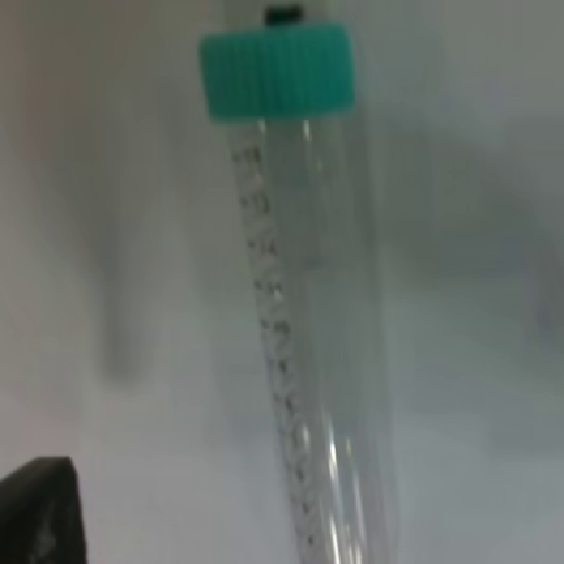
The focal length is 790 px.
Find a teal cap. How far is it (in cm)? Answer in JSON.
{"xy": [280, 72], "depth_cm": 11.6}
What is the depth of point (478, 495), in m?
0.151
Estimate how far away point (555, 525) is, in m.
0.153
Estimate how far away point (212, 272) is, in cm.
13.7
